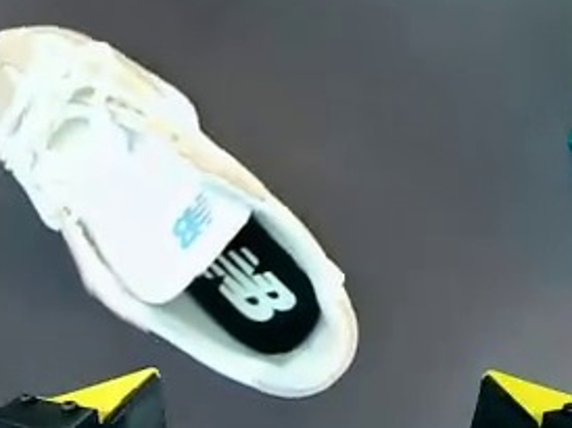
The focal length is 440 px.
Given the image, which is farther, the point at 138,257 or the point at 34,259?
the point at 34,259

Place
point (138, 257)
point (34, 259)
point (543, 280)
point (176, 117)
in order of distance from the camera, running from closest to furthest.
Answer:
point (138, 257)
point (176, 117)
point (34, 259)
point (543, 280)

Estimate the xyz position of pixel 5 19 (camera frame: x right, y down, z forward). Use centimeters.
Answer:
(-22.0, -14.9, 26.6)

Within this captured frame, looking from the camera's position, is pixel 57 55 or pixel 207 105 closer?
pixel 57 55

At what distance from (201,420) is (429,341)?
0.178 meters

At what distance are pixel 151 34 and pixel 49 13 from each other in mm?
88

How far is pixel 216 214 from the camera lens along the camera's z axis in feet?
0.645

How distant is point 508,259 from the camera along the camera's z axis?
32.2 centimetres

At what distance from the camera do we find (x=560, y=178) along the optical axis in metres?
0.333

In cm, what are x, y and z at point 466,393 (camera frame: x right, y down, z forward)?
(14.5, 14.7, 31.4)

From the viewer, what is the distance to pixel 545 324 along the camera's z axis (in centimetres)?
32.8

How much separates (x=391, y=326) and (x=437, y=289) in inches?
1.78

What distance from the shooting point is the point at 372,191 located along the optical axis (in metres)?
0.305

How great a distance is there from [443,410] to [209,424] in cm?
18.3

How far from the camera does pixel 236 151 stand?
292 mm

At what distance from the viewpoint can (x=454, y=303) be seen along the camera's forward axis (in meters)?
0.314

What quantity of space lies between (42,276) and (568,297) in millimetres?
428

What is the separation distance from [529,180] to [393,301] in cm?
15.7

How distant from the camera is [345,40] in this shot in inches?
12.01

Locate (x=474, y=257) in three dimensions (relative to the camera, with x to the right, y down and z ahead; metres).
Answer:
(0.146, 0.034, 0.317)

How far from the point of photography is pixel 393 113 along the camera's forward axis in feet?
1.015

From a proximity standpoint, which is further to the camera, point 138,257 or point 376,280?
point 376,280

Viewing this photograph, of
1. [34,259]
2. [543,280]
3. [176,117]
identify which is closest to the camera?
[176,117]
